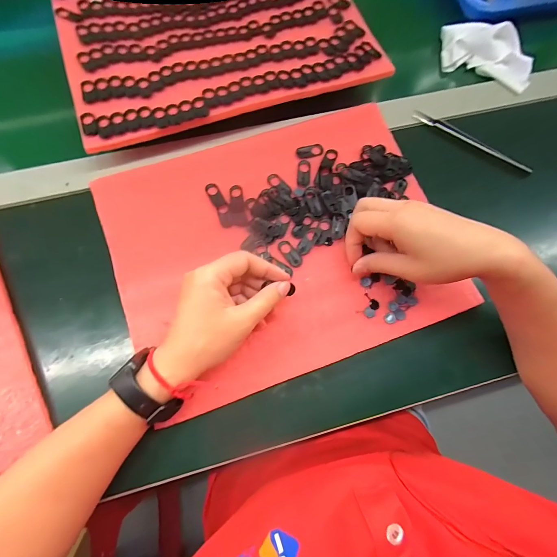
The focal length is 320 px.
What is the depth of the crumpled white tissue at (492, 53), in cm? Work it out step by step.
Opposite edges: (440, 60), (533, 60)
Real size ≈ 12.3 cm
Size in the image = 533 − 440 = 93 px
Distance from the camera = focal length × real size ÷ size in the image = 320 × 12.3 ÷ 93 = 42.3 cm
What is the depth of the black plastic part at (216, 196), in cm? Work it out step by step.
Opposite edges: (208, 184), (222, 208)
Real size ≈ 3.0 cm
Size in the image = √((222 − 208)² + (208 − 184)²) = 28 px
Distance from the camera = focal length × real size ÷ size in the image = 320 × 3.0 ÷ 28 = 34.3 cm
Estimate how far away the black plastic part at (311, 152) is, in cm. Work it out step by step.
Opposite edges: (296, 154), (323, 149)
Real size ≈ 3.2 cm
Size in the image = √((323 − 296)² + (154 − 149)²) = 27 px
Distance from the camera = focal length × real size ÷ size in the image = 320 × 3.2 ÷ 27 = 37.9 cm
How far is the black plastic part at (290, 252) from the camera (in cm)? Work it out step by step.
Opposite edges: (280, 241), (299, 266)
Real size ≈ 3.3 cm
Size in the image = √((299 − 280)² + (266 − 241)²) = 31 px
Distance from the camera = focal length × real size ÷ size in the image = 320 × 3.3 ÷ 31 = 34.1 cm
